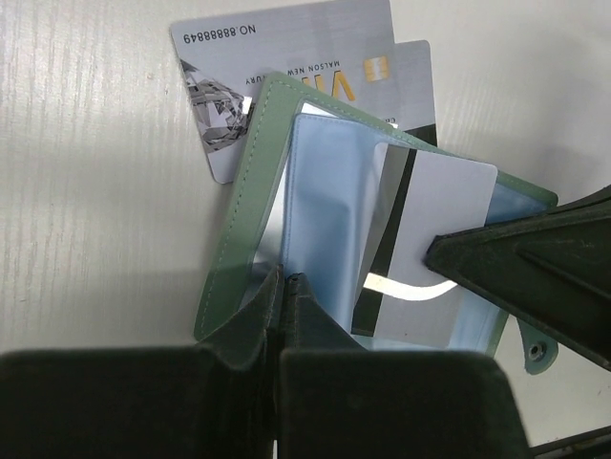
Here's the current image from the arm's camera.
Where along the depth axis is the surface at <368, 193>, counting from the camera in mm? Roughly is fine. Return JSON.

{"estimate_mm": 151}

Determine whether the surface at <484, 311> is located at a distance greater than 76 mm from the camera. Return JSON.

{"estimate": true}

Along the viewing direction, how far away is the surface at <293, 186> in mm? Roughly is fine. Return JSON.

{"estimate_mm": 139}

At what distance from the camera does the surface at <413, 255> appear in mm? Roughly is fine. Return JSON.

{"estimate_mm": 161}

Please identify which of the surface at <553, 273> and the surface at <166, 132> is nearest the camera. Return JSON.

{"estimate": "surface at <166, 132>"}

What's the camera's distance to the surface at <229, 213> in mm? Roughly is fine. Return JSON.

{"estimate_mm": 135}

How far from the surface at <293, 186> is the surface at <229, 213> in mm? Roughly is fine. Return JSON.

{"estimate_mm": 25}

